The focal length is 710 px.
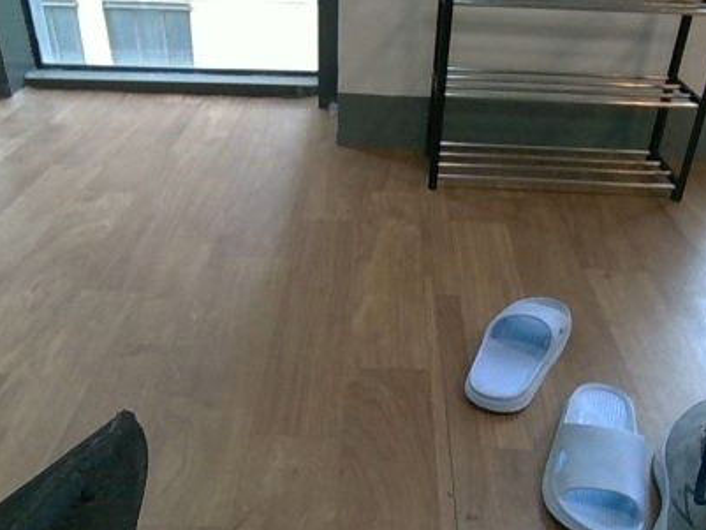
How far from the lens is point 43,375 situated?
34.75 inches

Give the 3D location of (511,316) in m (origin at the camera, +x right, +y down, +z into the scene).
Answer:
(0.203, 0.066, 0.893)

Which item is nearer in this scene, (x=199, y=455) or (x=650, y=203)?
(x=199, y=455)

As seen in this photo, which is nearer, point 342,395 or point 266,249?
point 342,395

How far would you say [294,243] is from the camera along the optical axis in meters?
1.18

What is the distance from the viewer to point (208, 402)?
835mm

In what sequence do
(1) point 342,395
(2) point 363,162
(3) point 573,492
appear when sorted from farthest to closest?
1. (2) point 363,162
2. (1) point 342,395
3. (3) point 573,492

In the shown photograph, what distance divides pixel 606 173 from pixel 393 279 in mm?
619

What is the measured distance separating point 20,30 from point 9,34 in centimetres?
5.4

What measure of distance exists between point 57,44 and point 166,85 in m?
0.36

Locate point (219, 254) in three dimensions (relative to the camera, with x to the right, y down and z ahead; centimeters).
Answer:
(-21.8, -1.6, 115.0)

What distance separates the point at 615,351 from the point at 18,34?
170.4 cm

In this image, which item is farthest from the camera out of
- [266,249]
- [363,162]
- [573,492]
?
[363,162]

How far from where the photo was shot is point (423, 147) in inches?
60.42

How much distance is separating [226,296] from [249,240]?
6.99 inches

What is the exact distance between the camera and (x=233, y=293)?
3.438 ft

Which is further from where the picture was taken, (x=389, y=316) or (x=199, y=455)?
(x=389, y=316)

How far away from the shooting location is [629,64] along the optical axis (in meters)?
1.44

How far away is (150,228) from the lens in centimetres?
123.2

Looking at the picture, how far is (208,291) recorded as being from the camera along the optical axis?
104.8 centimetres

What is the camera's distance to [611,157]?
1.50 meters

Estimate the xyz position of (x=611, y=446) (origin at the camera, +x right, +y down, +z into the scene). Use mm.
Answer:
(267, 187, 712)

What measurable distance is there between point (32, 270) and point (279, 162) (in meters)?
0.56
